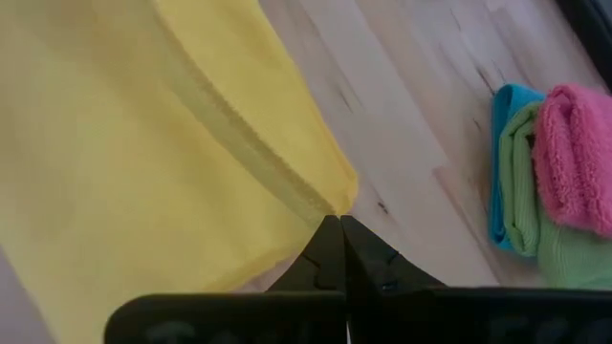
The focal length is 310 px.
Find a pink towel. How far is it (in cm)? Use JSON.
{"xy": [572, 148], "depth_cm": 19.9}
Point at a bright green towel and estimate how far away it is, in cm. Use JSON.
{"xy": [572, 251], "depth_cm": 20.5}
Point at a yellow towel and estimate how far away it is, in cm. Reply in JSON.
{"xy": [177, 173], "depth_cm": 18.4}
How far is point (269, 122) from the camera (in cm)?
20.6
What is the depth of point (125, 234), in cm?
17.1
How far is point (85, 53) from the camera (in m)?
0.181
